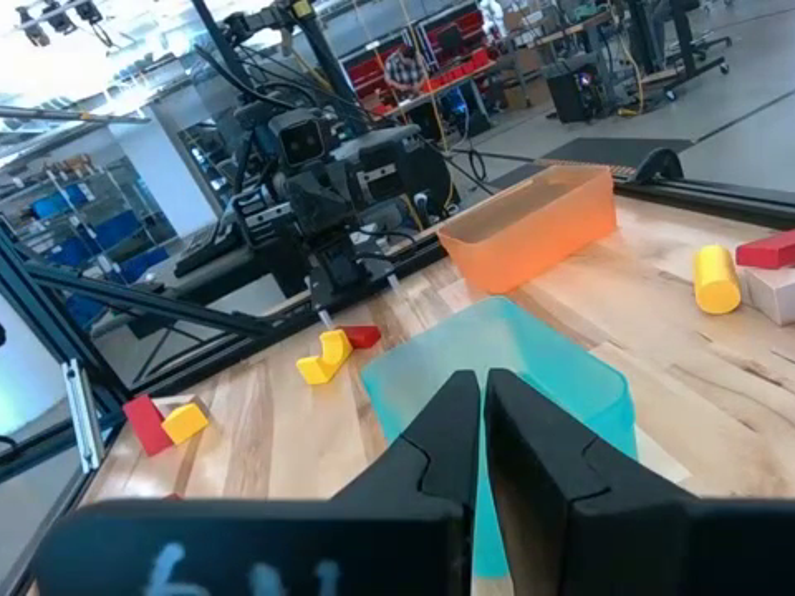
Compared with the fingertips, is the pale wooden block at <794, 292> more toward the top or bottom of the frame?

top

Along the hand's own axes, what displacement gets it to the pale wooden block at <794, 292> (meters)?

0.226 right, 0.062 down and 0.234 forward

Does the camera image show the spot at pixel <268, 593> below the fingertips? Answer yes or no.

yes

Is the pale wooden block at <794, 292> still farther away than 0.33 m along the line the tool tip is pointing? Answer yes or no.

no

